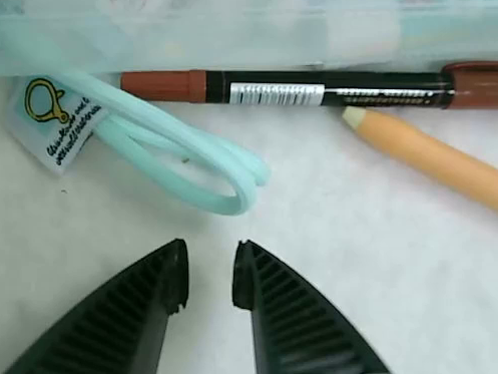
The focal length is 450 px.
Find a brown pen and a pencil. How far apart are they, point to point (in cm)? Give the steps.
Brown pen: pixel (315, 90), depth ≈ 17.2 cm
Pencil: pixel (449, 166), depth ≈ 17.5 cm
Offset in the image plane ≈ 6.0 cm
Depth offset = 17.5 − 17.2 = 0.3 cm
Distance = √(offset in the image plane² + depth offset²) = √(6.0² + 0.3²) = 6.0 cm
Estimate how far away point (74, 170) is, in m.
0.18
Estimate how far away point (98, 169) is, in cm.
18.1
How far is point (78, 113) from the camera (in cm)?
17.0
